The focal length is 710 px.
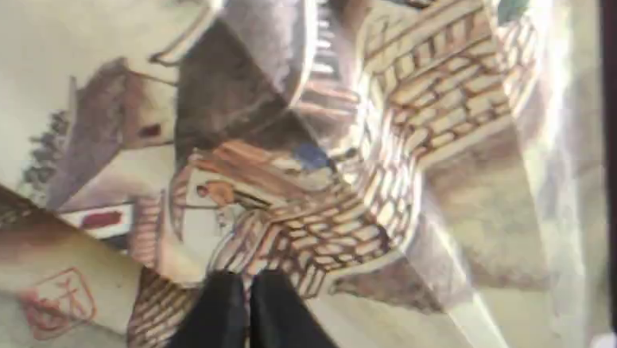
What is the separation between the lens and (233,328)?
9.5 cm

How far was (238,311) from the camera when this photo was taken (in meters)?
0.101

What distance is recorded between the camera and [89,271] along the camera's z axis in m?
0.185

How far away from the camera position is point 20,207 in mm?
175

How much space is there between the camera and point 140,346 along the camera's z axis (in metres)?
0.195

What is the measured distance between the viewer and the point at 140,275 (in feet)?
0.637

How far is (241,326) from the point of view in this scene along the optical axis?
98mm
